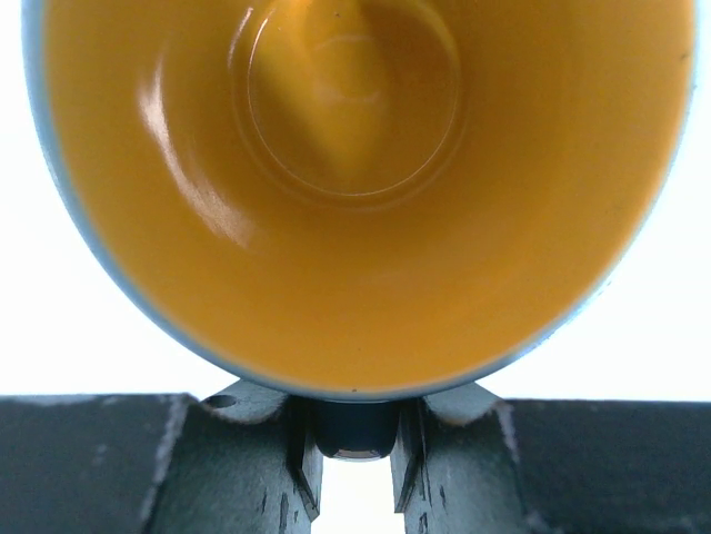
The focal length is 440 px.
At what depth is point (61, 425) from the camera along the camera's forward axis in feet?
0.111

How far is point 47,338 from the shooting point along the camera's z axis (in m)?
0.204

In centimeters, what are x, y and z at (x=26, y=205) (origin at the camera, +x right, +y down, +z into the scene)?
(-14.3, -2.8, 18.4)

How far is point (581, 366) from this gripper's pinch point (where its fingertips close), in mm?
146

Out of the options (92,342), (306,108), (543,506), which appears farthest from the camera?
(92,342)

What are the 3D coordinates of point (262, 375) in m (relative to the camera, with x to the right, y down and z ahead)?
(-0.016, 0.017, 0.070)

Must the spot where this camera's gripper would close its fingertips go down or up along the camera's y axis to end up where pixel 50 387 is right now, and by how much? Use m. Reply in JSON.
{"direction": "down", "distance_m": 0.041}

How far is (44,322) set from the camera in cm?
20.1

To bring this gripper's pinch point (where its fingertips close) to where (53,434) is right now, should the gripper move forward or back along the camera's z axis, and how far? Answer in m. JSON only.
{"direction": "back", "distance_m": 0.116}

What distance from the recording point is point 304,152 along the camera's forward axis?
131mm

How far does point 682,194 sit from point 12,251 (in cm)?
30.6

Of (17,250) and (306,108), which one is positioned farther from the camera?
(17,250)

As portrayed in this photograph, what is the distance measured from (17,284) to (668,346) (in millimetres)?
323

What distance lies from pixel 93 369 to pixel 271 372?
0.608 feet

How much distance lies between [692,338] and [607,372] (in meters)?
0.048

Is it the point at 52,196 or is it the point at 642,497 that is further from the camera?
the point at 52,196

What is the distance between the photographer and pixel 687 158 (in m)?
0.196

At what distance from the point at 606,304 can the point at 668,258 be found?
36mm

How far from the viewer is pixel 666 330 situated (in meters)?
0.225

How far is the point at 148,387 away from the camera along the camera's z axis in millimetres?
216

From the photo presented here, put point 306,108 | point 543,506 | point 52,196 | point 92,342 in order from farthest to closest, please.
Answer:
point 92,342, point 52,196, point 306,108, point 543,506

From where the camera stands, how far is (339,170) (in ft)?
0.435

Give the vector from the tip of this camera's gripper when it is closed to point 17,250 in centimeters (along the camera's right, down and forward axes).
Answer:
(-15.1, -2.6, 4.0)

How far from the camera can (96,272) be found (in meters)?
0.195

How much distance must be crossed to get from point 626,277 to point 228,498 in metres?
0.232

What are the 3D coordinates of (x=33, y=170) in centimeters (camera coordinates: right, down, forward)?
(-13.7, -4.2, 18.0)

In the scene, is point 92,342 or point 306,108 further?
point 92,342
